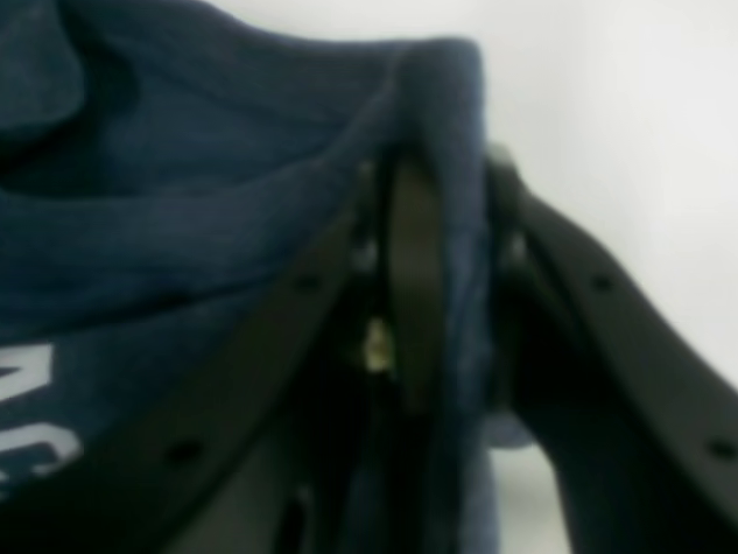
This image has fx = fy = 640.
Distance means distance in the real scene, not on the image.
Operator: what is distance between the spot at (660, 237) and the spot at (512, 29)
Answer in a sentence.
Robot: I'd say 4.0 inches.
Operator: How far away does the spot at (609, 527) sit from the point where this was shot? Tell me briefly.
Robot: Approximately 2.9 inches.
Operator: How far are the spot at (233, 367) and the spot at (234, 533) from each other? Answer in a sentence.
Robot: It's about 0.7 inches.
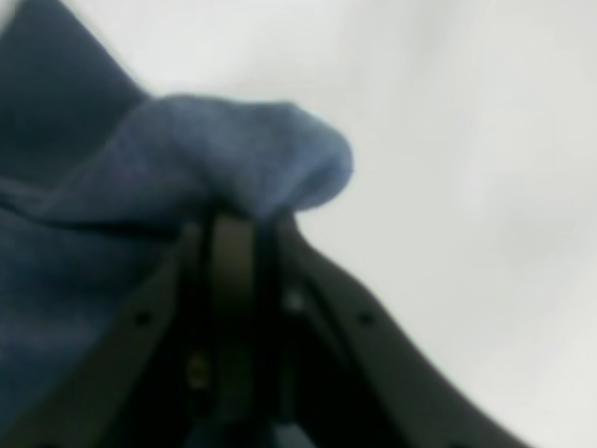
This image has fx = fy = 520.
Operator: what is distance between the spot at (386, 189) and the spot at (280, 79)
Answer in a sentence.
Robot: I'd say 3.1 inches.
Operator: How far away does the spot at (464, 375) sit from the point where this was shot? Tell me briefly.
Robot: Approximately 9.5 inches.
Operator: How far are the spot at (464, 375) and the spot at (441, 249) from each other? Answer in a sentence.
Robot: It's about 2.4 inches.
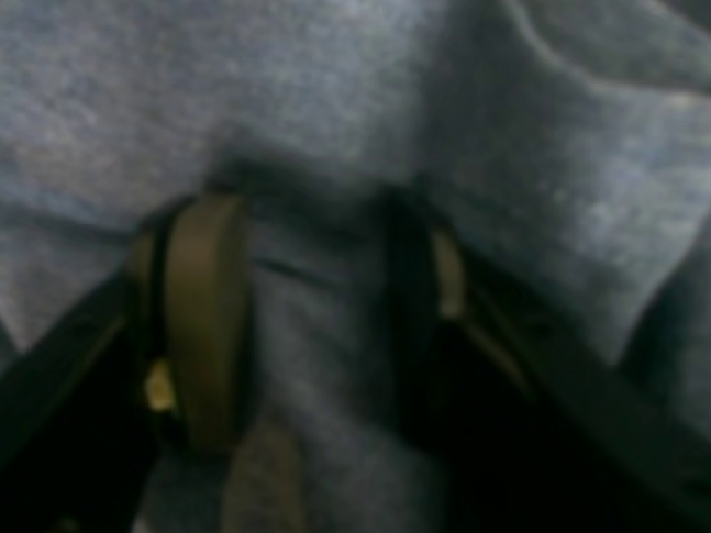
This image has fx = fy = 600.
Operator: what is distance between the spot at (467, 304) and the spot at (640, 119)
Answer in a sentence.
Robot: I'd say 1.4 inches.
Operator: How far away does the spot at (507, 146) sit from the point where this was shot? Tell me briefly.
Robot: Approximately 3.8 inches.
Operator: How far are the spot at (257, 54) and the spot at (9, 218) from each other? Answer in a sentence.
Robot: It's about 2.3 inches.
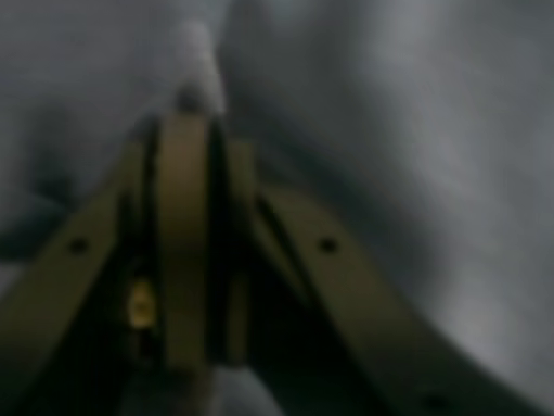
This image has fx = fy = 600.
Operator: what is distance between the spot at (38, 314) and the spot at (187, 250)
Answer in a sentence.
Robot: I'd say 1.3 inches.
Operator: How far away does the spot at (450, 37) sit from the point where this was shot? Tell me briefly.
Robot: Approximately 5.9 inches.
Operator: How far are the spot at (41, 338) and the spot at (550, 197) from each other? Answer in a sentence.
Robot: It's about 5.0 inches.
